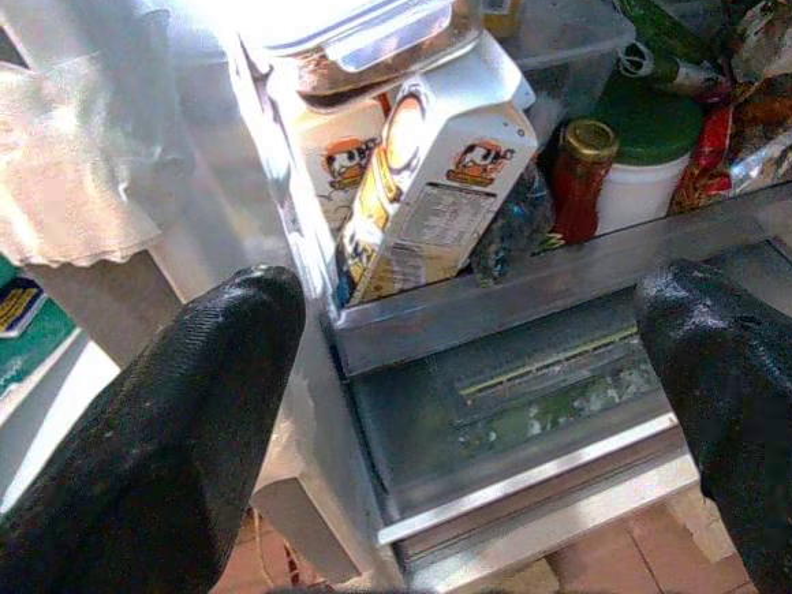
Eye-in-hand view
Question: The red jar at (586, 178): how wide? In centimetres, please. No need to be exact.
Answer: 4 cm.

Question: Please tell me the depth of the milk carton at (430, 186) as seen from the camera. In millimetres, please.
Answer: 334 mm.

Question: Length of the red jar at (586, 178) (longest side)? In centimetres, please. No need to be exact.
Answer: 9 cm.

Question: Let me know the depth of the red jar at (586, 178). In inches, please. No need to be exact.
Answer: 15 in.

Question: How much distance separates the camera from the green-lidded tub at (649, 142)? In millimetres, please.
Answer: 404 mm.

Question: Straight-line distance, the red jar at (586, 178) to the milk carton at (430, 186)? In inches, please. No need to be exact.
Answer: 5 in.

